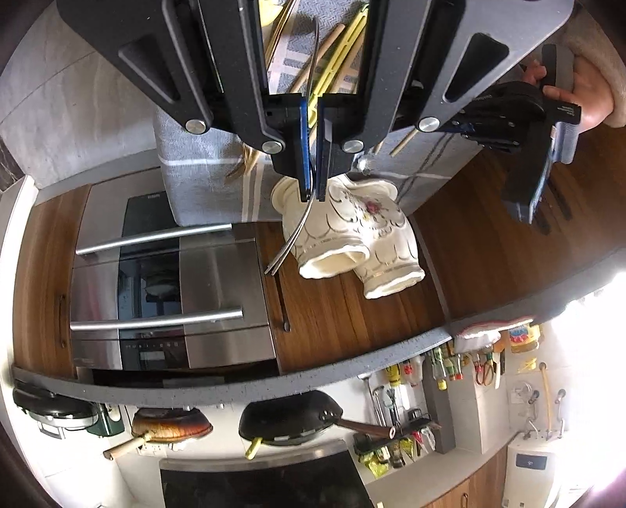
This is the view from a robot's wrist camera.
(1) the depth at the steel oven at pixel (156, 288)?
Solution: 48.8 cm
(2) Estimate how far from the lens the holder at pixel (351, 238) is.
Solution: 24.0 cm
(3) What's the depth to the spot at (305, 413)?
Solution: 58.4 cm
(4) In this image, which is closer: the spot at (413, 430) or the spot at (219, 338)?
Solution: the spot at (219, 338)
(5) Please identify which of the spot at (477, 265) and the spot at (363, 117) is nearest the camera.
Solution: the spot at (363, 117)
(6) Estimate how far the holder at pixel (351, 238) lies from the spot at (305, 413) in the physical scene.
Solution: 59.7 cm
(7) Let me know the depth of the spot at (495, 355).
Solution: 74.1 cm
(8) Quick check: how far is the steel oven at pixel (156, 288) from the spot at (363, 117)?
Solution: 59.7 cm
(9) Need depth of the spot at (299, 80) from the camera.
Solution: 16.7 cm
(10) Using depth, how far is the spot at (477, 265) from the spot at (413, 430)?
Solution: 87.3 cm
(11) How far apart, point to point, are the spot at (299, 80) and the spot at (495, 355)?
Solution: 112.8 cm
